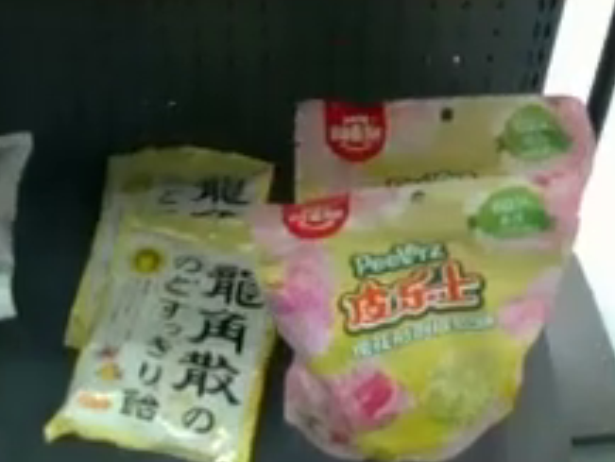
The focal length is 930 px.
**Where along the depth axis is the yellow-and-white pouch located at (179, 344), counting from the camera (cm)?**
63.3 cm.

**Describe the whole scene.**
Bags of packaged sweets stand in front of a dark, perforated panel. On the left are two yellow and white bags with large black Japanese writing, one behind the other, and on the right are two pink and yellow pouches, also one behind the other. Part of a whitish item shows at the left edge, and there is a bright area at the upper right.

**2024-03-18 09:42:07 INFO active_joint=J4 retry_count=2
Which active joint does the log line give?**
The active joint is J4.

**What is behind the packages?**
Behind them is a dark panel with rows of small holes.

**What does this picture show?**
It shows two pairs of colourful snack or candy bags displayed against a dark background.

